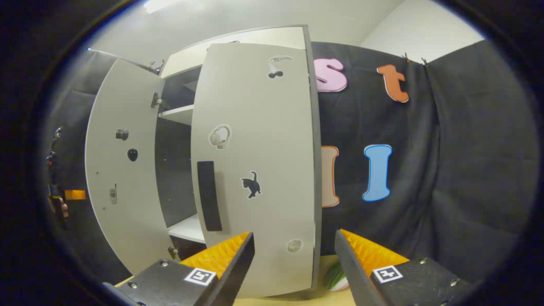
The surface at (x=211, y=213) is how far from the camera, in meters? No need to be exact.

Depth: 0.32 meters.

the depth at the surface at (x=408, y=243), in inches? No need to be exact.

The camera is 24 inches from the surface at (x=408, y=243).

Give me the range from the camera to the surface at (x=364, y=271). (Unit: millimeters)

Somewhere near 63 millimeters.

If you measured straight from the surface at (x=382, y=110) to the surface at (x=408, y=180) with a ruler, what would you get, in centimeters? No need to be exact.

Roughly 44 centimeters.

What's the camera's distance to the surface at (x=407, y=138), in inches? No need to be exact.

Around 26 inches.

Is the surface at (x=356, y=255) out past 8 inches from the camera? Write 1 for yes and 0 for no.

0

